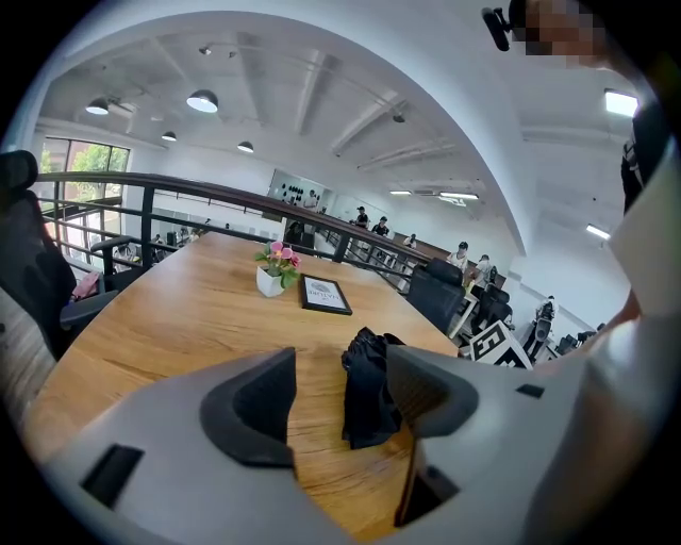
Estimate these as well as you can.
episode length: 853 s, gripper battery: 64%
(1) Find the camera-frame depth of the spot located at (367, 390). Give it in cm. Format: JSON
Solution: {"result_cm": 20.2}
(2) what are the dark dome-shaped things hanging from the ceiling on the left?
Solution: hanging ceiling lamps
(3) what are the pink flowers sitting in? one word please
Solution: pot
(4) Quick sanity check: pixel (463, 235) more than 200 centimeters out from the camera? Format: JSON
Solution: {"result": true}
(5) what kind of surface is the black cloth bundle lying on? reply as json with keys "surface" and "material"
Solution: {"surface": "table", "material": "wood"}
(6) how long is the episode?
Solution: the episode is 853 s long.
